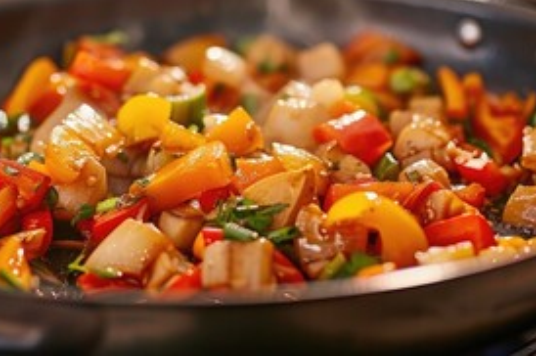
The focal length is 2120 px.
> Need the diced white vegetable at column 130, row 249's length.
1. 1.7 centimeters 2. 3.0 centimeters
2
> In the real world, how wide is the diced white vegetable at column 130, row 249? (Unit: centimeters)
1.9 centimeters
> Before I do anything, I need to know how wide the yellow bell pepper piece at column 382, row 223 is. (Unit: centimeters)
2.0 centimeters
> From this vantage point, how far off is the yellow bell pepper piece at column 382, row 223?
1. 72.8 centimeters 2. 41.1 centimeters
1
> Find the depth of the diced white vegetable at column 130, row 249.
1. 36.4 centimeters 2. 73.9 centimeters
2
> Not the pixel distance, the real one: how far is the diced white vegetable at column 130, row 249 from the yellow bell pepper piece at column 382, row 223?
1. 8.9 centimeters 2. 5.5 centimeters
1
